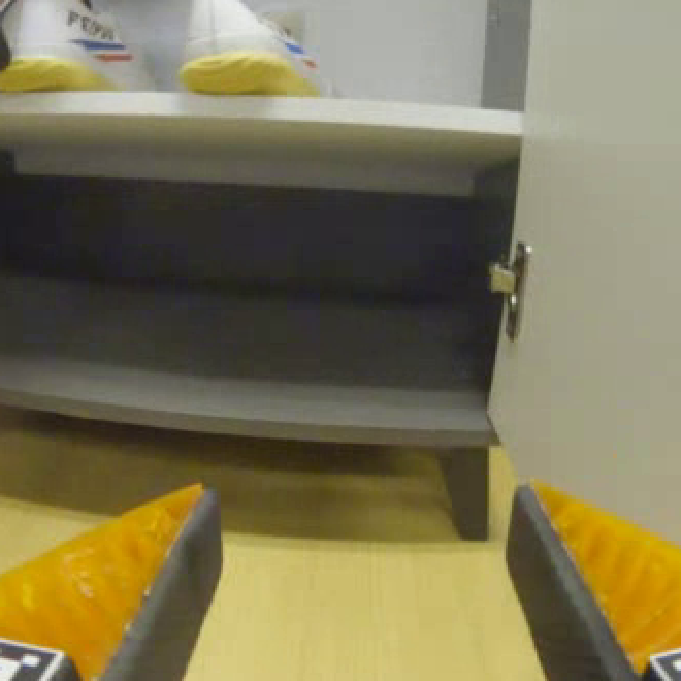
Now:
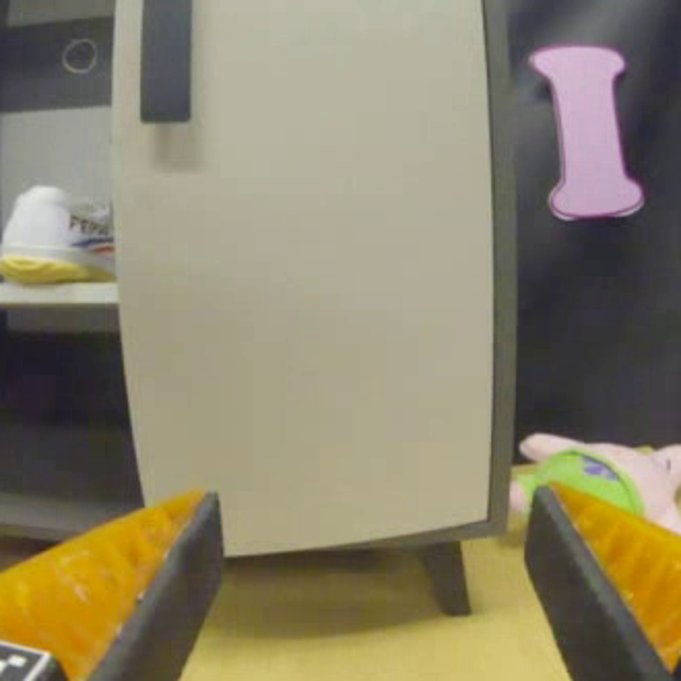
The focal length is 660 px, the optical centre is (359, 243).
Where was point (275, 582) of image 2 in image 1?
[273, 474]
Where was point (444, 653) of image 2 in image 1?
[450, 578]
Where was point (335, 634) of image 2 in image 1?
[330, 543]
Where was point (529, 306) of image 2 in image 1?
hidden
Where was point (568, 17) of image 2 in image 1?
out of view
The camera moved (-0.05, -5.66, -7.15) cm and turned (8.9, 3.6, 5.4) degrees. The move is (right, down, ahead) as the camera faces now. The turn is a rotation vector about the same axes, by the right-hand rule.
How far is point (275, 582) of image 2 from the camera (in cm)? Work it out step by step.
Match in image 1: (273, 474)
Lens distortion: too large to triangulate
Depth ~ 53.1 cm
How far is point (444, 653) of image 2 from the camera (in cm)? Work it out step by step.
Match in image 1: (450, 578)
Lens distortion: too large to triangulate
Depth ~ 42.0 cm
